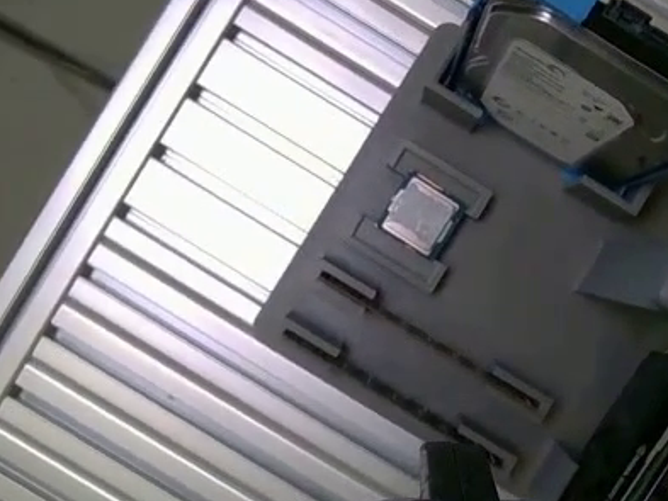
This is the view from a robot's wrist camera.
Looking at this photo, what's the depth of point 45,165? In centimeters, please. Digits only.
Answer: 119.9
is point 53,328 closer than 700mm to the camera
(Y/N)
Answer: Y.
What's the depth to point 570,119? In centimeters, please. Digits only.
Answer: 28.9
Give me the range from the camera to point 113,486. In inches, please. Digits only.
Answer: 15.4
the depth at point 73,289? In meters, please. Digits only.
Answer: 0.393
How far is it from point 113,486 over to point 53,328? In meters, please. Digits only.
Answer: 0.096
